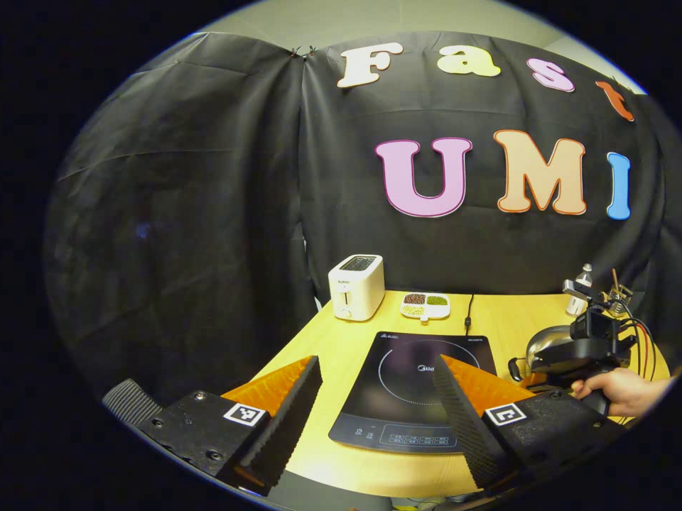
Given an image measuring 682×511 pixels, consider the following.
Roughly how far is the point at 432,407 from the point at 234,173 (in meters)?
0.825

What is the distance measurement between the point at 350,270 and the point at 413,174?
1.325ft

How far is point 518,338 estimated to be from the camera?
41.2 centimetres

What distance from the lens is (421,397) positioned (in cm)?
31.6

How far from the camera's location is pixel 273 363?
49.2 cm

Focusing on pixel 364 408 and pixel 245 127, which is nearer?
pixel 364 408

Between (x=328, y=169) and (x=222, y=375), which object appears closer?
(x=222, y=375)

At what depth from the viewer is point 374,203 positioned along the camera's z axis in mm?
761

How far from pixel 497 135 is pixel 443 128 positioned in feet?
0.590

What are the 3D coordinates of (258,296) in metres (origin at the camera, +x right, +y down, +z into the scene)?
(-0.293, 0.159, 0.755)

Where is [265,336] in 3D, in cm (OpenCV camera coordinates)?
(-29.3, 33.5, 77.2)

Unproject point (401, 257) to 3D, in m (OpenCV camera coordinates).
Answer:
(0.209, 0.007, 0.776)

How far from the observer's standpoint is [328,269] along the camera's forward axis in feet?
3.032

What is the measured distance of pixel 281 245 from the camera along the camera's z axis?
0.851 metres

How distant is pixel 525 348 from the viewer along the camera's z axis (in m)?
0.373

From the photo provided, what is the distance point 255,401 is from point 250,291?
69.6 centimetres

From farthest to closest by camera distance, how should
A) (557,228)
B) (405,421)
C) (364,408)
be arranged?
(557,228), (364,408), (405,421)

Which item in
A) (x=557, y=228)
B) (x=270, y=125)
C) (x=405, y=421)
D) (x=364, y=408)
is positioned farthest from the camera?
(x=270, y=125)

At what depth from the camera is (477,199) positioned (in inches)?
23.41

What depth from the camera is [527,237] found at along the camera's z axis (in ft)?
1.790

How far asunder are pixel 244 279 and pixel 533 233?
37.61 inches

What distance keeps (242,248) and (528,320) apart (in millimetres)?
911

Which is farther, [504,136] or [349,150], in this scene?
[349,150]
